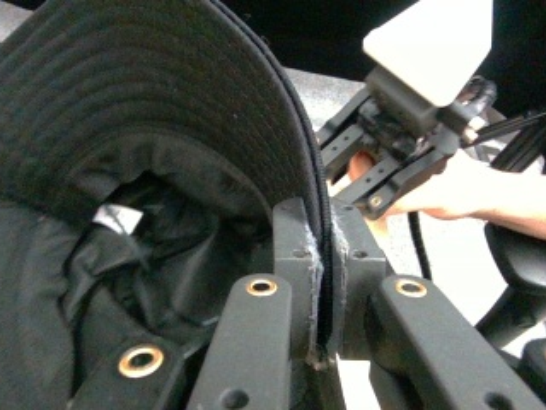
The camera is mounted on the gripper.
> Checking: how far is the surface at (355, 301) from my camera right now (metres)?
0.081
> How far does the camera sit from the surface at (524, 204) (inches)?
11.3
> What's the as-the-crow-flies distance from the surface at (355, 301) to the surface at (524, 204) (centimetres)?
27.4
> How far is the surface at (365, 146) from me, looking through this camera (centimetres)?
23.0
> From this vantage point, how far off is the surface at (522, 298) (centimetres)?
39.8
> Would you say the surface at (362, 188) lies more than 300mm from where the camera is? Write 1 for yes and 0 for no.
0
